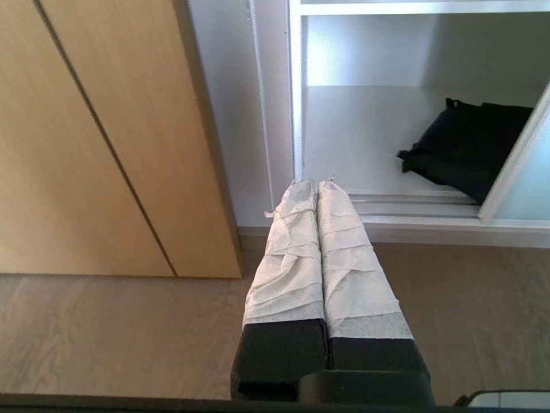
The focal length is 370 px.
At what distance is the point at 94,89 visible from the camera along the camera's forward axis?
0.50m

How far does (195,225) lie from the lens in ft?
2.37

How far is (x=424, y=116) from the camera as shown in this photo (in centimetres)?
113.5

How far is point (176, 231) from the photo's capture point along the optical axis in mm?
738

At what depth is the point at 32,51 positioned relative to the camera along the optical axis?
1.512 ft

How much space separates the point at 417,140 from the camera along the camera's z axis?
3.473 ft

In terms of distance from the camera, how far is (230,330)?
80.5 cm

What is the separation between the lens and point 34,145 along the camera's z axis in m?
0.58

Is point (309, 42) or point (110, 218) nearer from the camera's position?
point (110, 218)

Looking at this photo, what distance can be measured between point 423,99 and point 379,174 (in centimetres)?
38.4

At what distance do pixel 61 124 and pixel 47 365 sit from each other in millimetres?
541

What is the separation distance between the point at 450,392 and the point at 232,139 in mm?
636

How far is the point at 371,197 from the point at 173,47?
0.63m

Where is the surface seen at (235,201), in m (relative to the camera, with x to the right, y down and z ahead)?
(-0.088, -0.012, 0.839)

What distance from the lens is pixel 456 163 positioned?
886 millimetres

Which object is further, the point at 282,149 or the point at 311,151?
the point at 311,151

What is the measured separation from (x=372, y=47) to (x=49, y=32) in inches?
37.95

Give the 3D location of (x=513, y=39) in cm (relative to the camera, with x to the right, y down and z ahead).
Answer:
(70.4, -49.2, 109.5)

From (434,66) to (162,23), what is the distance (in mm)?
1017

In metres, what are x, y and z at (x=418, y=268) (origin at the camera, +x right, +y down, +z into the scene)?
(0.342, 0.148, 0.881)
